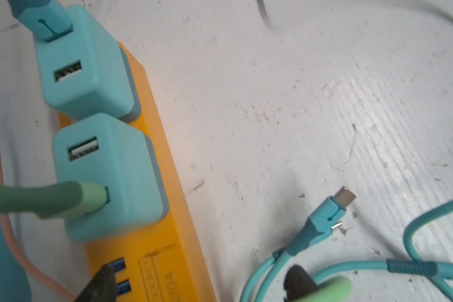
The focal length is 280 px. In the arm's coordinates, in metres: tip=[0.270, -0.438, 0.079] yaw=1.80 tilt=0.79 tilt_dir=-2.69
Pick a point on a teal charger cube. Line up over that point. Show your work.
Teal charger cube: pixel (113, 159)
Going straight down, the gripper lands at: (199, 277)
Offset right in the image ≈ -0.028 m
Offset up in the image ≈ 0.037 m
Image right, in the arm's axes = (cos(yaw), sin(yaw)) = (cos(1.80), sin(1.80)) = (-0.227, 0.974)
Image up, in the arm's axes = (-sin(yaw), cos(yaw)) = (-0.974, -0.227)
Move = offset right * image right + offset up * image up = -0.028 * (-0.227, 0.974) + 0.037 * (-0.974, -0.227) = (-0.030, -0.036) m
New position = tip + move = (0.270, -0.438) + (-0.030, -0.036) = (0.240, -0.474) m
Length of the move = sqrt((-0.030)^2 + (-0.036)^2) = 0.047 m
Lined up to begin with (within 0.02 m)? 0.047 >= 0.02, so no
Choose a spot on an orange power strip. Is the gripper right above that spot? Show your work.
Orange power strip: pixel (172, 263)
Going straight down, the gripper lands at: (199, 277)
Offset right in the image ≈ -0.020 m
Offset up in the image ≈ -0.002 m
Image right, in the arm's axes = (cos(yaw), sin(yaw)) = (cos(1.80), sin(1.80)) = (-0.227, 0.974)
Image up, in the arm's axes = (-sin(yaw), cos(yaw)) = (-0.974, -0.227)
Move = offset right * image right + offset up * image up = -0.020 * (-0.227, 0.974) + (-0.002) * (-0.974, -0.227) = (0.006, -0.019) m
New position = tip + move = (0.270, -0.438) + (0.006, -0.019) = (0.276, -0.457) m
Length of the move = sqrt(0.006^2 + (-0.019)^2) = 0.01992 m
Lined up (within 0.02 m)? 0.01992 < 0.02, so yes
